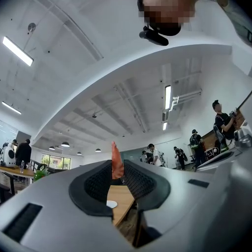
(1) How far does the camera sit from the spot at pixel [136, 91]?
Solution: approximately 281 cm
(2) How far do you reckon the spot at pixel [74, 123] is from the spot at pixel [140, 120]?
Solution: approximately 434 cm
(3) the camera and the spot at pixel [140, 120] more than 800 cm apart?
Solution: no
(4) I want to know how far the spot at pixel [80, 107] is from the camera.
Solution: approximately 324 cm
